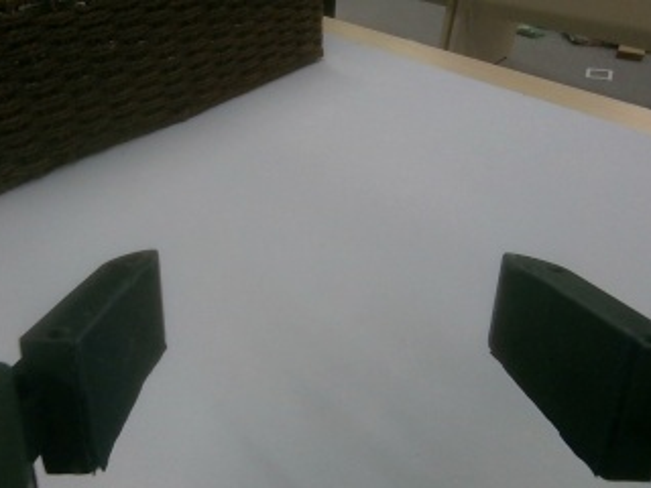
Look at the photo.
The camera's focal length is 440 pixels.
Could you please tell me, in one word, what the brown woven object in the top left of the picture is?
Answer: Basket
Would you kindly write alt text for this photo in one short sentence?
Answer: Two dark gripper fingers reach over a bare white surface with a brown woven item at the upper left.
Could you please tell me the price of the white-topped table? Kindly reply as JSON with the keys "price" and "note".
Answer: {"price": null, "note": "The price can't be told from the photo."}
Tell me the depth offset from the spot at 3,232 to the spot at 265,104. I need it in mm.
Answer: 129 mm
